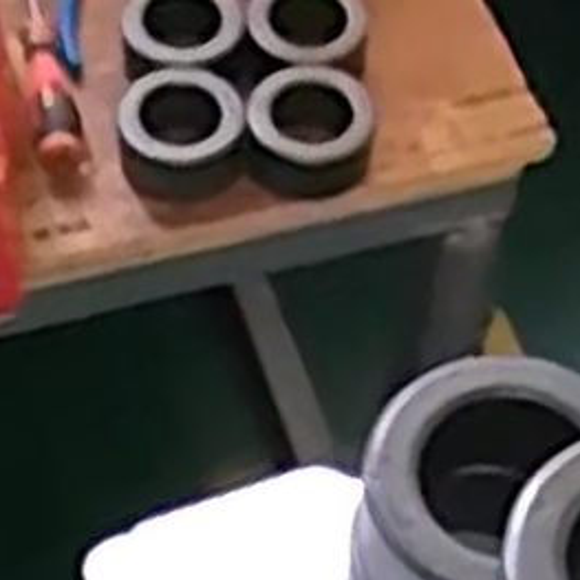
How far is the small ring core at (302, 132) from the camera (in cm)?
96.6
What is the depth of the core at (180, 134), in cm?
93.9
